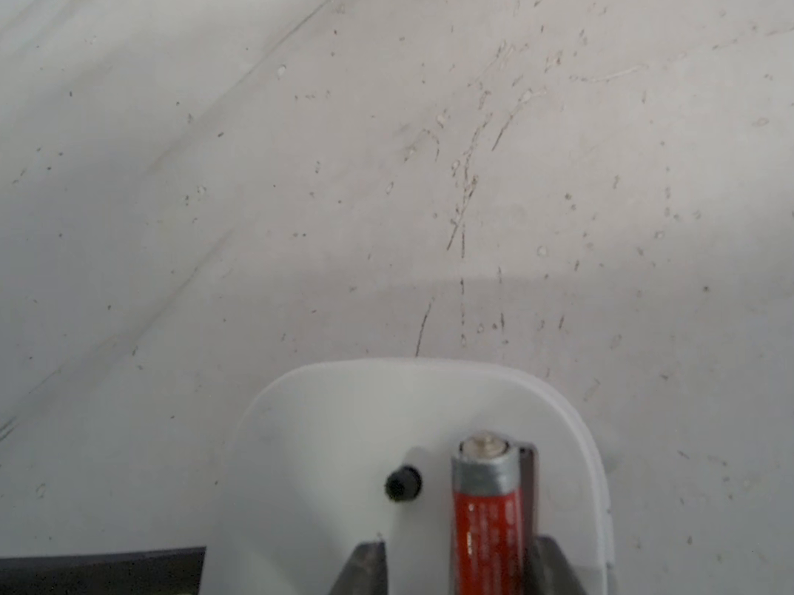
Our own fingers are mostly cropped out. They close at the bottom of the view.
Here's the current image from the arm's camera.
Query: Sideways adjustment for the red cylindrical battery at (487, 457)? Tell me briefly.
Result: Close to 6 mm to the right.
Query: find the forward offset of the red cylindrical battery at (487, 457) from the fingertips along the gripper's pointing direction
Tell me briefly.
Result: About 7 mm.
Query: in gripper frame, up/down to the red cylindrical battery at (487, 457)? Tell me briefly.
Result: Looks like 19 mm up.
